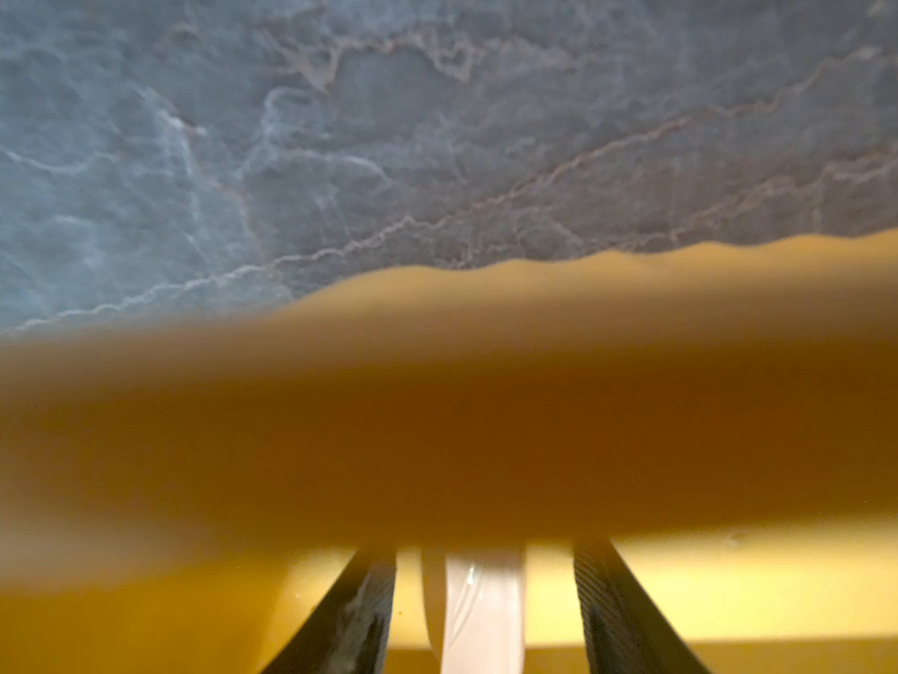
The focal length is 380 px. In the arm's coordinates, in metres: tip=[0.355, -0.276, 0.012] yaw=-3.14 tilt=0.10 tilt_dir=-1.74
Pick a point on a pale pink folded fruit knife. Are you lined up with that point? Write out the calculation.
Pale pink folded fruit knife: pixel (482, 612)
Spot straight below the gripper: (477, 547)
Offset right in the image ≈ 0.001 m
Offset up in the image ≈ -0.012 m
Image right, in the arm's axes = (cos(yaw), sin(yaw)) = (cos(-3.14), sin(-3.14)) = (-1.000, -0.002)
Image up, in the arm's axes = (-sin(yaw), cos(yaw)) = (0.002, -1.000)
Move = offset right · image right + offset up · image up = 0.001 · (-1.000, -0.002) + (-0.012) · (0.002, -1.000) = (-0.001, 0.012) m
Goal = tip + move = (0.355, -0.276) + (-0.001, 0.012) = (0.354, -0.264) m
Length of the move = √((-0.001)² + 0.012²) = 0.012 m
Lined up (within 0.02 m)? 0.012 < 0.02, so yes
